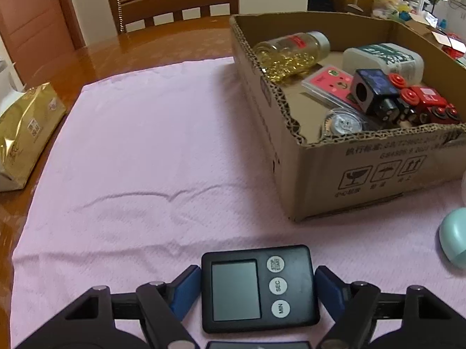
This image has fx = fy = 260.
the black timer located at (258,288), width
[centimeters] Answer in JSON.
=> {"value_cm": 6.4}
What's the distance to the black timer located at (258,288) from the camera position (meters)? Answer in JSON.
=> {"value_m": 0.141}
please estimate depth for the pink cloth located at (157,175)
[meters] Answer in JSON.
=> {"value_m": 0.204}
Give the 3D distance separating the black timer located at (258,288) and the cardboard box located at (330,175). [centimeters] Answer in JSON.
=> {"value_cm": 7.5}
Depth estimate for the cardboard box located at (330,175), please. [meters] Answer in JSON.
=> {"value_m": 0.139}
